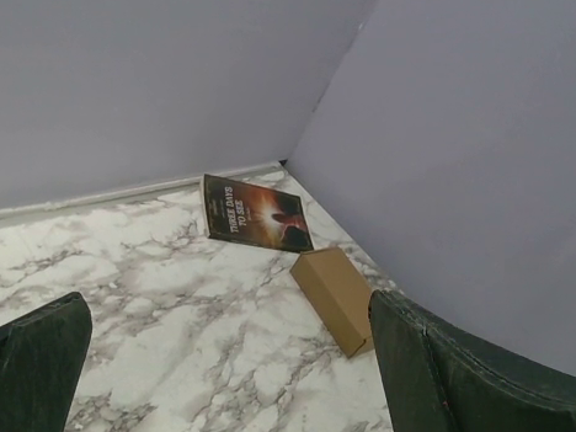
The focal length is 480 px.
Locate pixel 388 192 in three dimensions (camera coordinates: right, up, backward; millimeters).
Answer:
(198, 45, -983)

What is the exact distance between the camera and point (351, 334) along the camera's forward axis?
74.2 cm

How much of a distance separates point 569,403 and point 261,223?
831mm

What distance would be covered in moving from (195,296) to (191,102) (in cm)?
31.3

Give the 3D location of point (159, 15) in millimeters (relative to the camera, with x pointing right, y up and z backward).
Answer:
(-168, 261, -629)

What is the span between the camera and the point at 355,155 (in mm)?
1018

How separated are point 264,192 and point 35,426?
847 millimetres

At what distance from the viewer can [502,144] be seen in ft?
2.729

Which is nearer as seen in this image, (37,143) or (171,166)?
(37,143)

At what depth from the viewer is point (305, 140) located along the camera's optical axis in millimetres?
1095

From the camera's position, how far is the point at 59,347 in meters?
0.118

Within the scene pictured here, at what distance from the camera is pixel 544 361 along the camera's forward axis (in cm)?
84.8

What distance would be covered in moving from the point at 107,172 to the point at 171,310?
0.258 meters

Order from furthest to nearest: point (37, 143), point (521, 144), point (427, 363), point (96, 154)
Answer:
point (521, 144) > point (96, 154) > point (37, 143) > point (427, 363)

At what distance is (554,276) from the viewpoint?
0.815m

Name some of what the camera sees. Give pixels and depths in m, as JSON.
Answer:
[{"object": "booklet", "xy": [255, 213], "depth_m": 0.902}]

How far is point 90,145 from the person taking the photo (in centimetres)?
70.2

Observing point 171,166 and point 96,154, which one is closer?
point 96,154
